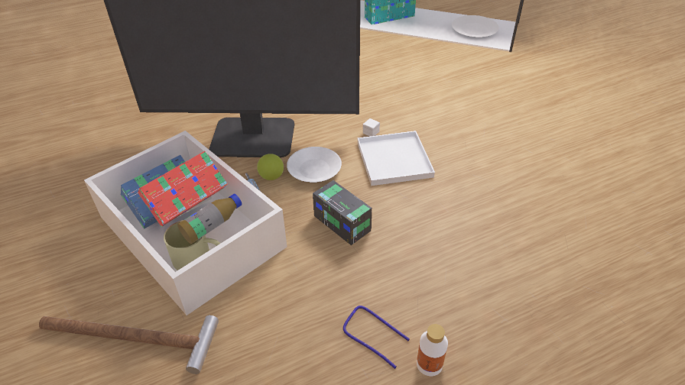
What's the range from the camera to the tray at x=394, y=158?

I'd estimate 1.43 meters.

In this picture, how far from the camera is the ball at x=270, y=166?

The depth is 1.33 meters.

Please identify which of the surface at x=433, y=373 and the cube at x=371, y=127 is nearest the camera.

The closer one is the surface at x=433, y=373.

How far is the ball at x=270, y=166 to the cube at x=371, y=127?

Roughly 0.32 meters in a straight line.

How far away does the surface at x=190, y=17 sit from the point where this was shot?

It's about 1.26 meters away.

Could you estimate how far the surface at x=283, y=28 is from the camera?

1.27 meters from the camera.

